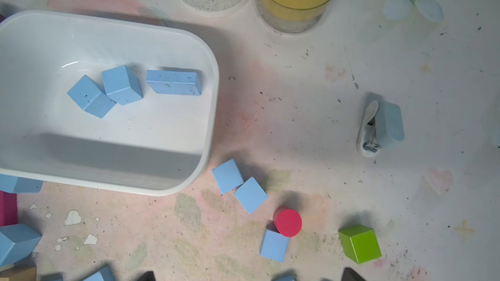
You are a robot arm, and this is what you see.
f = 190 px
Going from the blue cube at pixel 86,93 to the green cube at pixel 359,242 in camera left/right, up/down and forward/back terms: 0.324 meters right, 0.164 meters down and 0.011 meters back.
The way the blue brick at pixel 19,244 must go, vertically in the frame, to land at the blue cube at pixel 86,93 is up.
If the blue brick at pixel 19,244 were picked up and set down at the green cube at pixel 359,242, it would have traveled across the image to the right.
